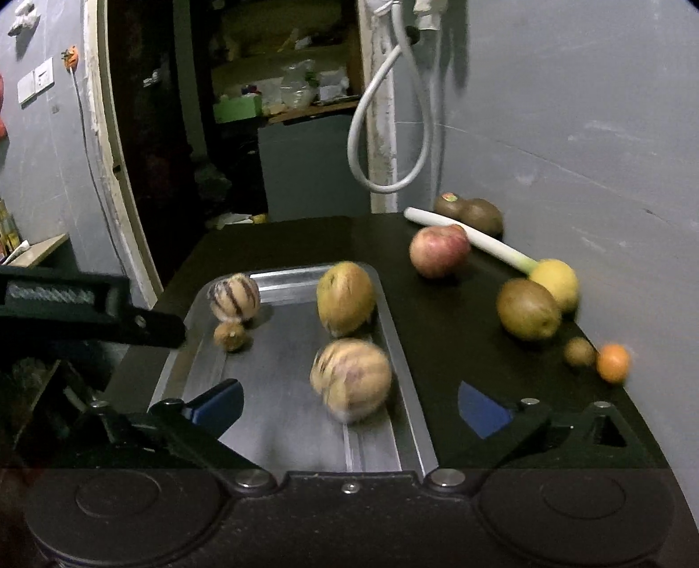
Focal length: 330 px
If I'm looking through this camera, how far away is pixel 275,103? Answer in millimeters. It's 1797 millimeters away.
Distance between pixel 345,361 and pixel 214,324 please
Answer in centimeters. approx 18.6 centimeters
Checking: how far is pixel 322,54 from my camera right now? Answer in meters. The camera is 1.670 meters from pixel 322,54.
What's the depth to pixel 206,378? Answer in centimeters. About 27.0 centimeters from the camera.
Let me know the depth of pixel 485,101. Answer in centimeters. Roughly 44.1 centimeters.
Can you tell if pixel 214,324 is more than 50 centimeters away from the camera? no
